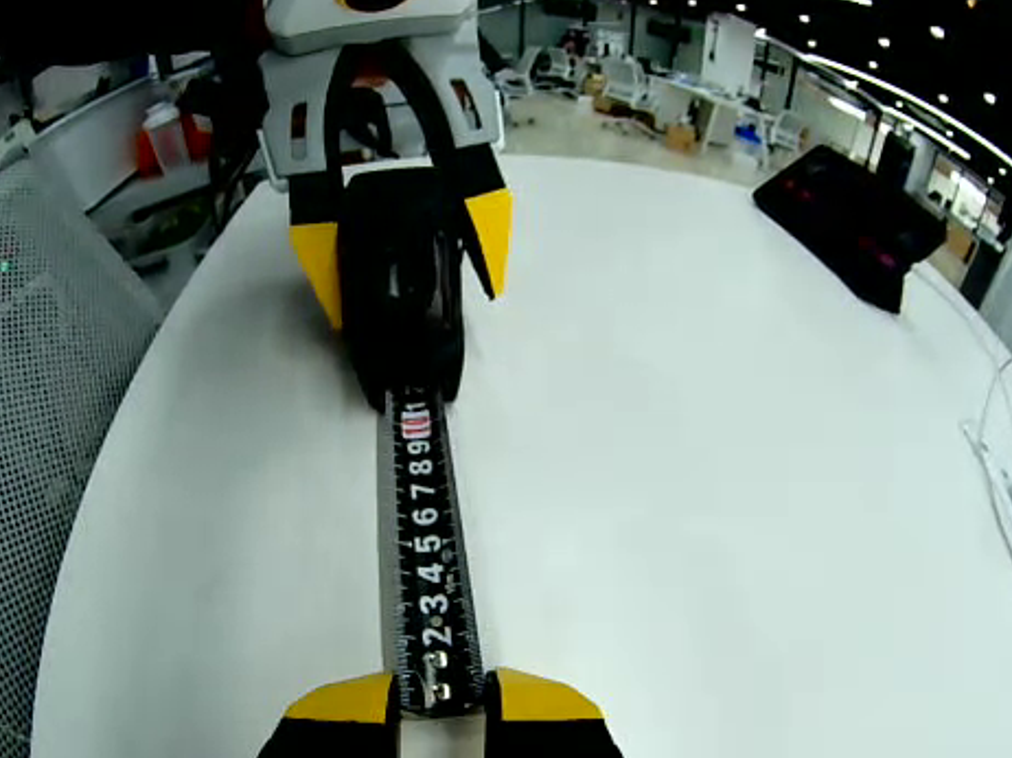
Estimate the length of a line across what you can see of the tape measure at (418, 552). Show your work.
Actual size ≈ 2.6 cm
Endpoints: (382, 558), (462, 546)
Size in the image = √((462 - 382)² + (558 - 546)²) = 81 px
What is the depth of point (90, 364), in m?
0.220
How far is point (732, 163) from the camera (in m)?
2.756
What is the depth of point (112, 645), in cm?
12.3
